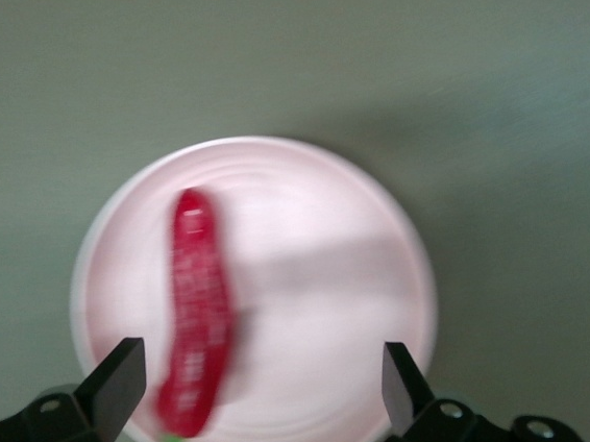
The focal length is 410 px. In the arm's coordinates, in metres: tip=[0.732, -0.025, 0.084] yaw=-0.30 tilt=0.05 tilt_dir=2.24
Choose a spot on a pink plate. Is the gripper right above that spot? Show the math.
Pink plate: pixel (326, 262)
Going straight down, the gripper lands at: (278, 309)
Gap right in the picture ≈ 0.029 m
Gap up in the picture ≈ 0.028 m
Picture right, in the arm's axes = (cos(yaw), sin(yaw)) = (cos(-0.30), sin(-0.30)) = (0.955, -0.296)
Picture up, in the arm's axes = (-sin(yaw), cos(yaw)) = (0.296, 0.955)
Move = gap right × picture right + gap up × picture up = 0.029 × (0.955, -0.296) + 0.028 × (0.296, 0.955) = (0.036, 0.018) m
New position = tip + move = (0.732, -0.025) + (0.036, 0.018) = (0.768, -0.007) m
Length of the move = √(0.036² + 0.018²) = 0.040 m
Lined up (within 0.02 m)? 0.040 ≥ 0.02, so no
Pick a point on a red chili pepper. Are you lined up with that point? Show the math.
Red chili pepper: pixel (201, 300)
Going straight down, the gripper lands at: (278, 309)
Gap right in the picture ≈ -0.039 m
Gap up in the picture ≈ 0.012 m
Picture right, in the arm's axes = (cos(yaw), sin(yaw)) = (cos(-0.30), sin(-0.30)) = (0.955, -0.296)
Picture up, in the arm's axes = (-sin(yaw), cos(yaw)) = (0.296, 0.955)
Move = gap right × picture right + gap up × picture up = -0.039 × (0.955, -0.296) + 0.012 × (0.296, 0.955) = (-0.034, 0.023) m
New position = tip + move = (0.732, -0.025) + (-0.034, 0.023) = (0.698, -0.002) m
Length of the move = √((-0.034)² + 0.023²) = 0.041 m
Lined up (within 0.02 m)? 0.041 ≥ 0.02, so no
